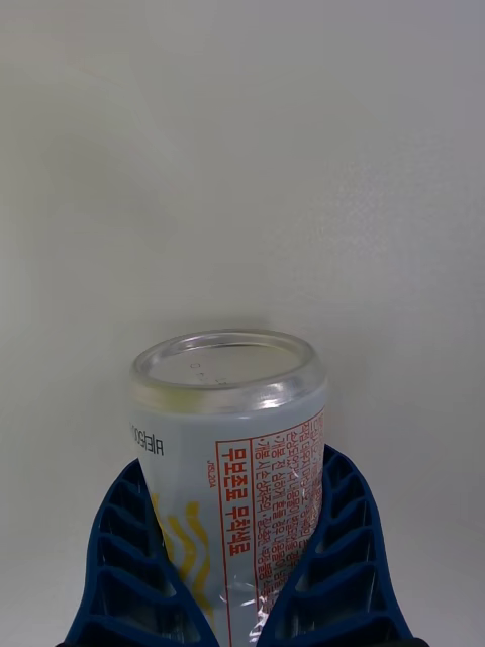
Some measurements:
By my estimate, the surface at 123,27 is 12 cm from the camera.
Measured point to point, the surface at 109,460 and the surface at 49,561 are 5 cm apart.
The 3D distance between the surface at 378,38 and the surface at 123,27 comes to 8 cm.
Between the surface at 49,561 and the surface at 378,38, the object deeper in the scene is the surface at 49,561.
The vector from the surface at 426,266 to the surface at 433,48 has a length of 7 cm.
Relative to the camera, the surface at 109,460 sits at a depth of 15 cm.
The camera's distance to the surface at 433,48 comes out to 12 cm.
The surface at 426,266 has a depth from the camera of 13 cm.
